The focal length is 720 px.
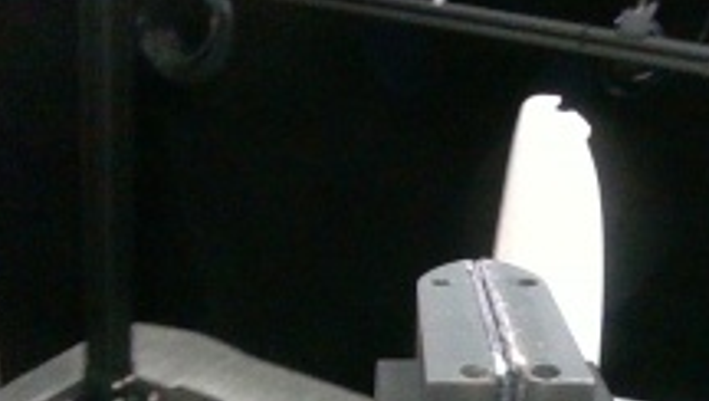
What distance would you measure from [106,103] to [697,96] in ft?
3.720

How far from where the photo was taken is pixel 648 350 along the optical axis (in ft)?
4.140

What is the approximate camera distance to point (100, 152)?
1.567 meters

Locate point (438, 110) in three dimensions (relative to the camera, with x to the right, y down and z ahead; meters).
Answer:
(0.159, -0.167, 1.349)

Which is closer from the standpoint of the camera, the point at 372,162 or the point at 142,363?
the point at 372,162

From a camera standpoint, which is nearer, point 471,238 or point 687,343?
point 687,343

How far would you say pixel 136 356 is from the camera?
2001 millimetres

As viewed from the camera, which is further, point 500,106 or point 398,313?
point 398,313

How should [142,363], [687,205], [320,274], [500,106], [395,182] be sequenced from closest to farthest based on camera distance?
[687,205]
[500,106]
[395,182]
[320,274]
[142,363]

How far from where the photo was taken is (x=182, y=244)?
5.705ft

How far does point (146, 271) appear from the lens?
182.4cm

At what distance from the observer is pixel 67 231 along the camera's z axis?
5.256 ft

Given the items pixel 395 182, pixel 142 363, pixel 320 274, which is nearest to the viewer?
pixel 395 182

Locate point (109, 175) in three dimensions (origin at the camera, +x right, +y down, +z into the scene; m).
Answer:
(-0.515, -0.048, 1.573)

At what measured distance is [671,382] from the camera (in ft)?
4.112

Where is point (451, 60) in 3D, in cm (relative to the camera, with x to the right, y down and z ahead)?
(17.9, -25.1, 131.4)

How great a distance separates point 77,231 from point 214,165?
1.101ft

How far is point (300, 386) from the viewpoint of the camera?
189.6 cm

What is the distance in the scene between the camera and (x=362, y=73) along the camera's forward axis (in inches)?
55.48

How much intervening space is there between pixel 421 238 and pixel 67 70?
2.602 feet

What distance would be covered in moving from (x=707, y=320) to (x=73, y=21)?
1.345 metres

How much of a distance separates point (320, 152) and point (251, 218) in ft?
0.824

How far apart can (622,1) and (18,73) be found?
1100 mm
